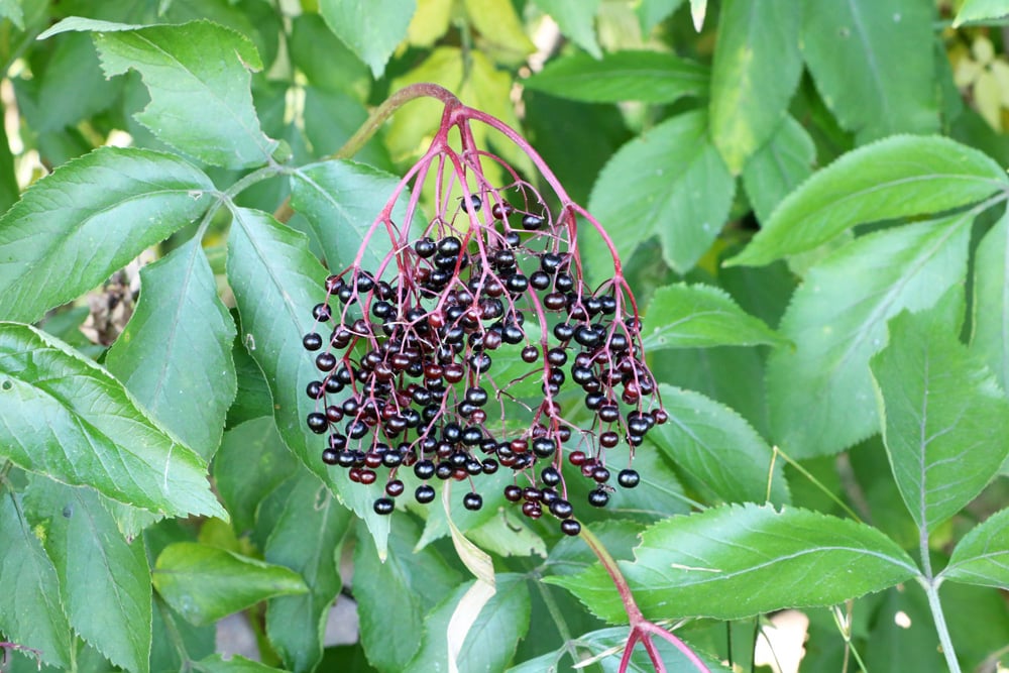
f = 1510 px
(1) distance from camera to the green leaflet @ [746, 565]?
(A) 452 mm (B) 274 mm
Solution: (A) 452 mm
(2) distance from camera to the drooping berry umbel @ [479, 331]?
(A) 217 mm (B) 425 mm (C) 833 mm (D) 111 mm
Solution: (B) 425 mm
(3) 240 mm: is the drooping berry umbel @ [479, 331] wider than that?
(A) No (B) Yes
Solution: (A) No
(4) Sanity check: how long is the green leaflet @ [746, 565] really?
(A) 108 mm (B) 197 mm
Solution: (A) 108 mm
